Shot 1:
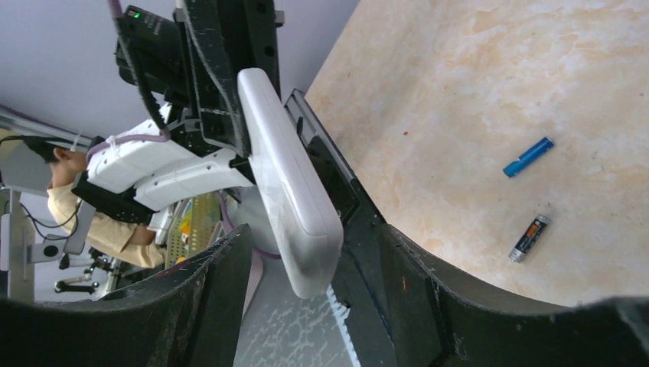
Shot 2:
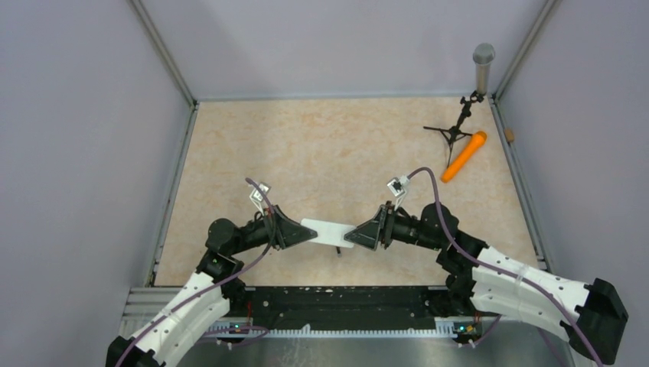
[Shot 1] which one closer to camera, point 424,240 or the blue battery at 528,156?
blue battery at 528,156
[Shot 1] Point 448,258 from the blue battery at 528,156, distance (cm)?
12
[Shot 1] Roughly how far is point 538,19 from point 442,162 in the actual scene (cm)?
16
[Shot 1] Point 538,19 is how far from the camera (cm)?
32
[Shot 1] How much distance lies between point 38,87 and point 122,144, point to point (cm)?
34
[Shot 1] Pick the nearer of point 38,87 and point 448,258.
point 448,258
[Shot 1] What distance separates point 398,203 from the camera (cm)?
39
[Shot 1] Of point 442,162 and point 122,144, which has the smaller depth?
point 442,162
